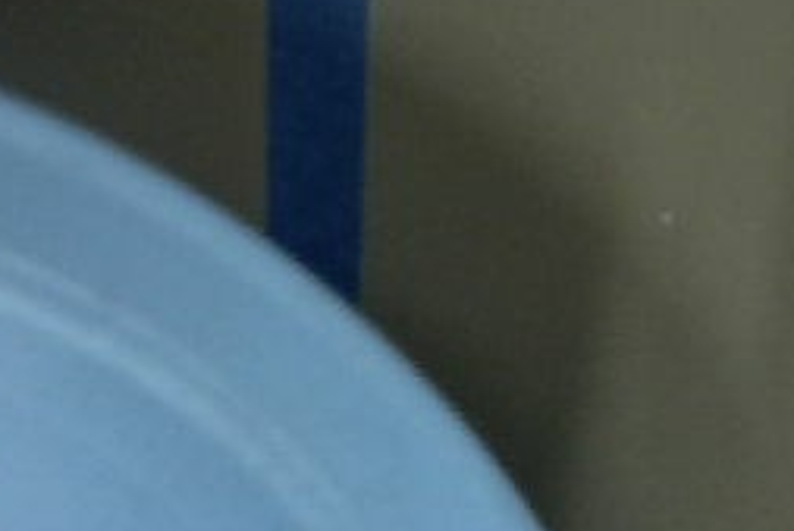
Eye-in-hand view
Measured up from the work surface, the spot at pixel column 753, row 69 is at zero centimetres.
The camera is fourteen centimetres above the work surface.
